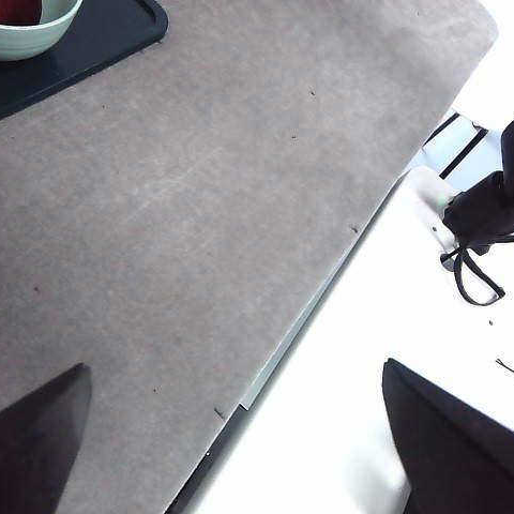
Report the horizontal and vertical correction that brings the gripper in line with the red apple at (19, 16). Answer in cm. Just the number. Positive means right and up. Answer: -15.3, +10.9
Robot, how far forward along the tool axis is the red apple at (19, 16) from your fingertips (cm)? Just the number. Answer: 27.1
